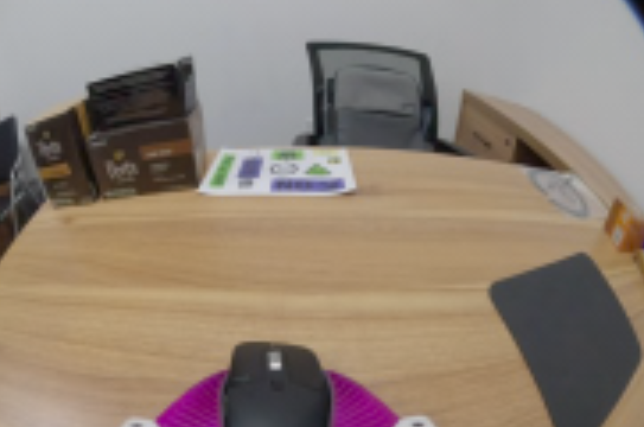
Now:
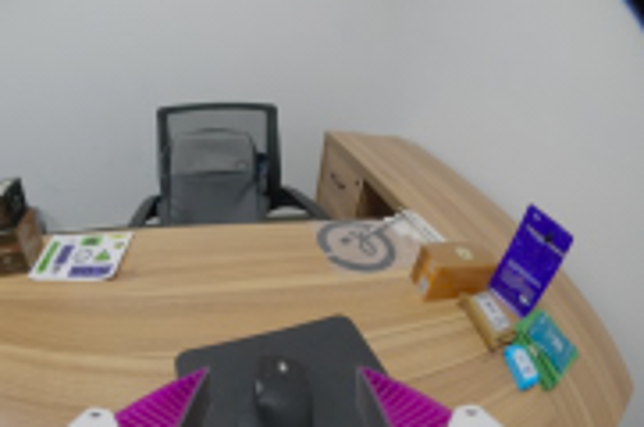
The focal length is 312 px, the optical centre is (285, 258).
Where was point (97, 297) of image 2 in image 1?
[340, 215]
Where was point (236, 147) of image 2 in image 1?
[403, 88]
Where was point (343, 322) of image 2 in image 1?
[587, 260]
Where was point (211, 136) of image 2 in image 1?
[377, 73]
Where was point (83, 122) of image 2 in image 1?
hidden
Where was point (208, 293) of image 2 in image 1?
[478, 219]
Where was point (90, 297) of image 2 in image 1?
[328, 215]
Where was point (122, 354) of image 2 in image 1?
[420, 288]
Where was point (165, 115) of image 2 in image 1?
[315, 51]
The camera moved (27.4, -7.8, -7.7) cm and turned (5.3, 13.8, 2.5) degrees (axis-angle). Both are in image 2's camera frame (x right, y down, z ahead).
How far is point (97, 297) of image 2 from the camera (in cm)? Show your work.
Match in image 1: (340, 215)
Lens distortion: too large to triangulate
Estimated depth: about 42.8 cm
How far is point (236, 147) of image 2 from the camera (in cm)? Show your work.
Match in image 1: (403, 88)
Lens distortion: too large to triangulate
Estimated depth: about 92.1 cm
